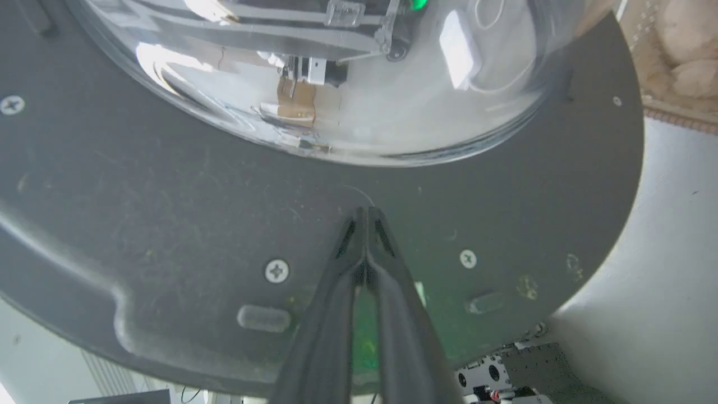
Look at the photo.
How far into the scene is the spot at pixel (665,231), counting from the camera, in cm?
About 36.8 cm from the camera.
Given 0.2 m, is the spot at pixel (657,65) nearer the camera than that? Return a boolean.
false
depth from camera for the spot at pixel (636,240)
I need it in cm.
It's about 40.3 cm away.
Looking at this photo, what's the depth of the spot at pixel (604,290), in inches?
Somewhere near 17.7 in.
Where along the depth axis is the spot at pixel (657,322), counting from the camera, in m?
Approximately 0.374 m.
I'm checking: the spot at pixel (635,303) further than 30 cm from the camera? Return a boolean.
true
